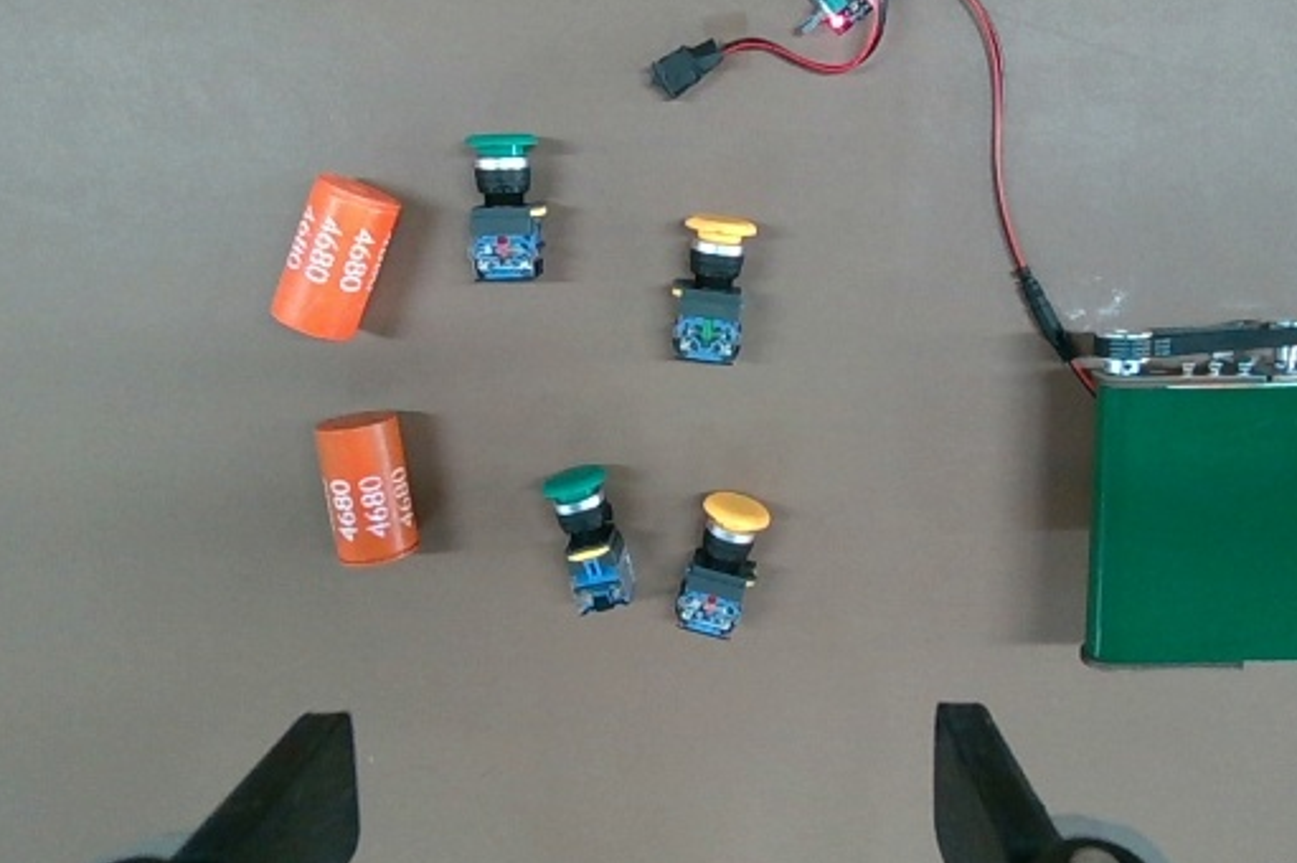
If someone slid the smooth orange cylinder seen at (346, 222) over to the black connector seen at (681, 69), would it travel up or down in the frame?
Answer:
Up
Would a person carrying the black connector over to the smooth orange cylinder have to move it toward the right or the left side of the photo?
Answer:
Left
Is the measured width of the smooth orange cylinder below 8.7 centimetres? Return a boolean.
Answer:
True
